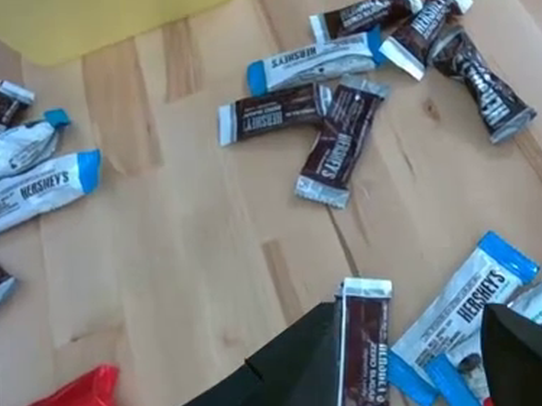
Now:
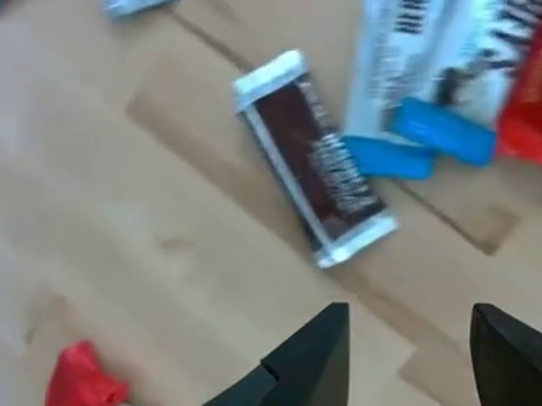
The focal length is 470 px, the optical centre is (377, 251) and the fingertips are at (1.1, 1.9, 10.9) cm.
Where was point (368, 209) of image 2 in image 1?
[378, 405]
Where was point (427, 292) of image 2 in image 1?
out of view
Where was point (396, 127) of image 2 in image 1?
[426, 366]
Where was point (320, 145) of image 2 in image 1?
[374, 347]
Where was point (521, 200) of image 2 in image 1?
out of view
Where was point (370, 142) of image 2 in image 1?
[404, 364]
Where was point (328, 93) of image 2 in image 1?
[396, 319]
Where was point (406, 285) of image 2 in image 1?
out of view
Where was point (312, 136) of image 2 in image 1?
[373, 339]
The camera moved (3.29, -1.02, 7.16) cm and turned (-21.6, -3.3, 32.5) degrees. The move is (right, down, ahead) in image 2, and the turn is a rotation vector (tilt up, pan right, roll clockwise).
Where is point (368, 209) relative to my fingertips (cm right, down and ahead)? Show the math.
Match in image 1: (378, 405)
Lens distortion: small
Corrected for the turn = (378, 405) rotated by (21.6, 3.3, -32.5) degrees = (435, 201)
Shift in x = 435 - 368 = 67 px
Pixels from centre = 435 - 377 = 58 px
Depth = (focal length * move right - pixels from centre * move ahead) / shift = (470 * 3.29 - 58 * 7.16) / 67 = (1546.3 - 415.28) / 67 = 1131.02 / 67 = 16.9 cm
Right of the camera = (x - centre x) * depth / focal length = (368 - 377) * 16.9 / 470 = -0.3 cm
Down from the camera = (y - centre y) * depth / focal length = (209 - 251) * 16.9 / 470 = -1.5 cm
From the fingertips = (right, down, depth) - fingertips = (-0.3, -1.5, 16.9) - (1.1, 1.9, 10.9) = (-1.4, -3.4, 6.0) cm
If I closed now, would that point be between the fingertips? no
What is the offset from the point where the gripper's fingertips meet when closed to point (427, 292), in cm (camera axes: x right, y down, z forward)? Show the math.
Match in image 1: out of view, so can't triangulate
Estimated depth ≈ 17.5 cm
Right of the camera = (x - centre x) * depth / focal length = (427 - 377) * 17.5 / 470 = 1.9 cm
Down from the camera = (y - centre y) * depth / focal length = (292 - 251) * 17.5 / 470 = 1.5 cm
From the fingertips = (right, down, depth) - fingertips = (1.9, 1.5, 17.5) - (1.1, 1.9, 10.9) = (0.8, -0.4, 6.6) cm
If I closed now, would that point be between the fingertips? no
